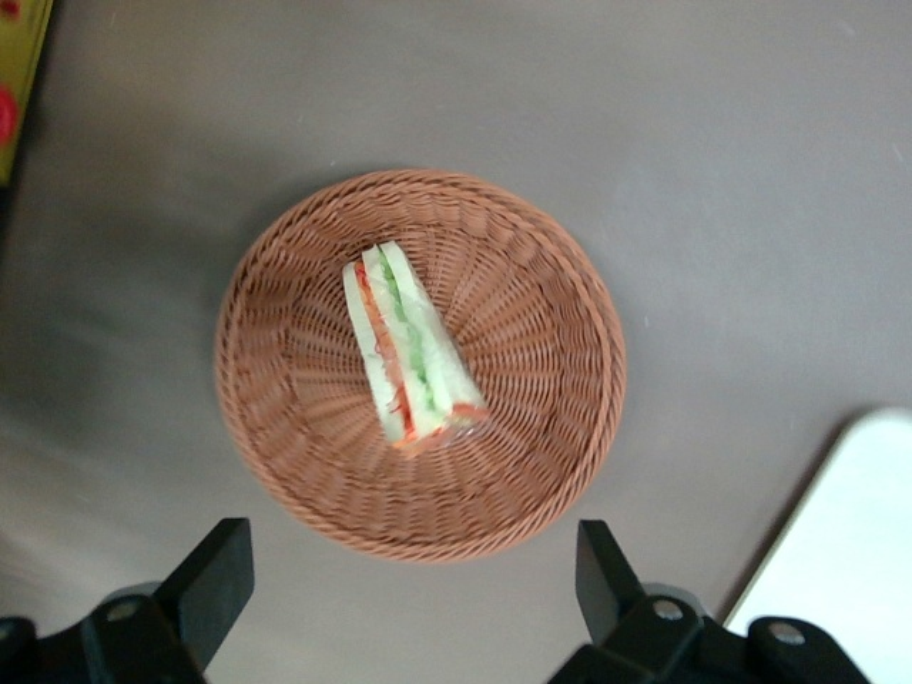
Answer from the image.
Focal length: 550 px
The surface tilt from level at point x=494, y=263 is 12°.
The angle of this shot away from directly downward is 15°.
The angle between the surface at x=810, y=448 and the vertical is 90°.
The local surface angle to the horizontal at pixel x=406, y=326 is 50°.
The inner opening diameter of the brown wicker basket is 274 millimetres.
